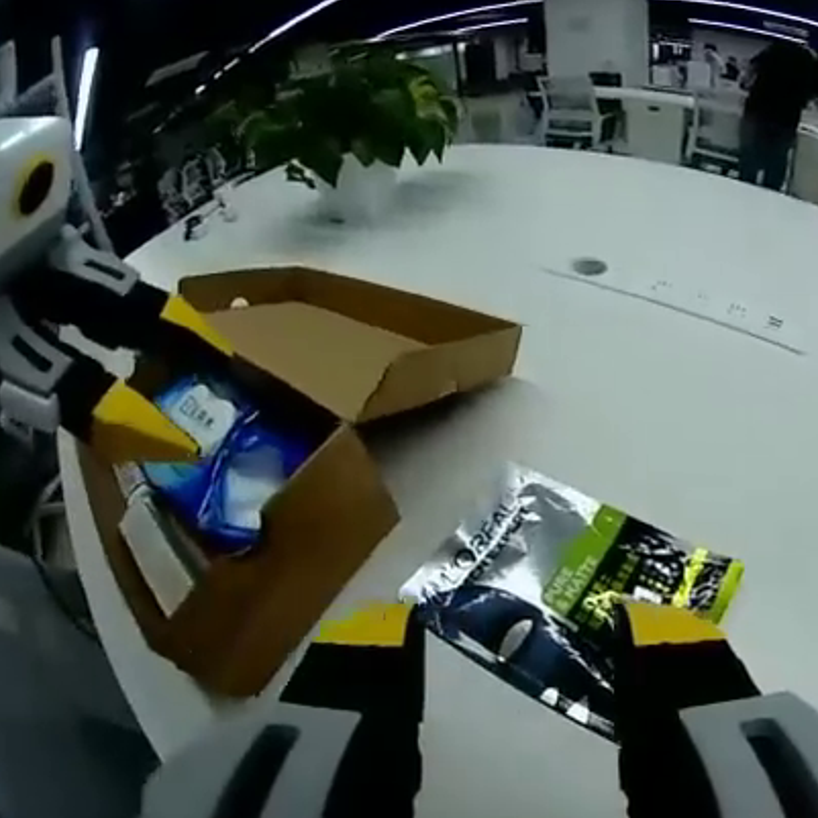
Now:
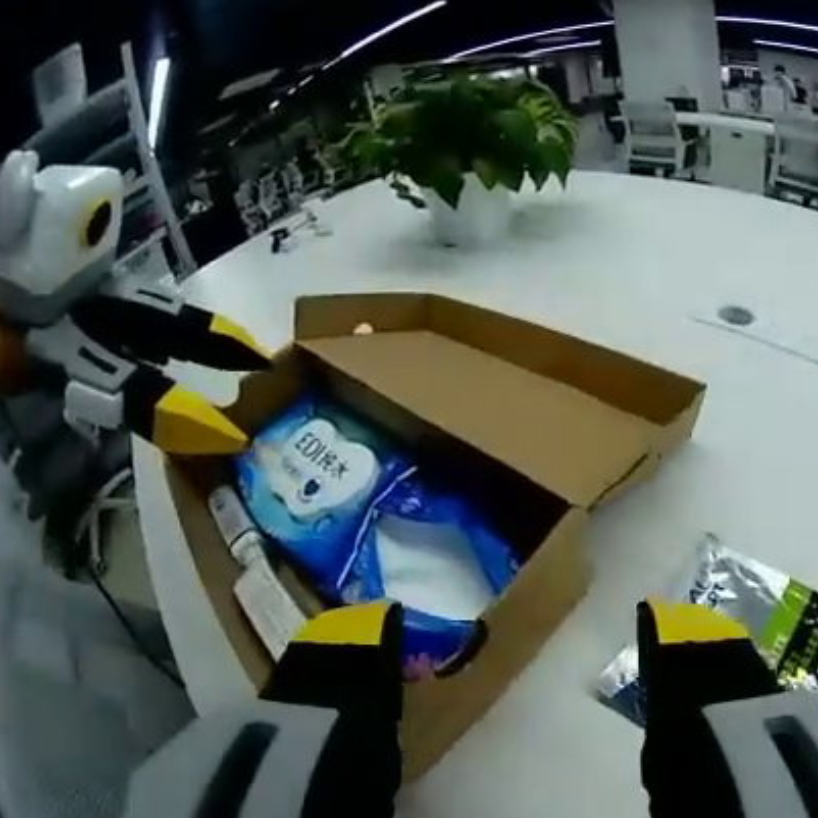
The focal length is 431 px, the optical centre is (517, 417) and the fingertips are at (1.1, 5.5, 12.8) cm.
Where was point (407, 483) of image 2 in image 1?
[250, 425]
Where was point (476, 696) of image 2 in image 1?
[285, 598]
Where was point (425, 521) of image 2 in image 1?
[258, 453]
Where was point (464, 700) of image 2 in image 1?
[270, 598]
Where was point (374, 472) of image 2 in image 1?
[232, 421]
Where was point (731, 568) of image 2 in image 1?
[539, 492]
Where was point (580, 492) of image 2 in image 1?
[355, 412]
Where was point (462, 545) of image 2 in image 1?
[278, 470]
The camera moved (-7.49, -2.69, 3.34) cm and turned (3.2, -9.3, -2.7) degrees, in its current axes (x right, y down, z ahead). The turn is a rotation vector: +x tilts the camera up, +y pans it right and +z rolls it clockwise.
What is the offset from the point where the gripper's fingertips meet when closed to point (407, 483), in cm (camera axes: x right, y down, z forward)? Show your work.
Match in image 1: (250, 425)
Lens distortion: too large to triangulate
Depth ≈ 25.1 cm
Right of the camera ≈ -6.6 cm
Down from the camera ≈ 4.0 cm
From the fingertips = (right, down, depth) - fingertips = (-6.6, 4.0, 25.1) - (1.1, 5.5, 12.8) = (-7.7, -1.5, 12.3) cm
Would the fingertips close on that exact spot? no
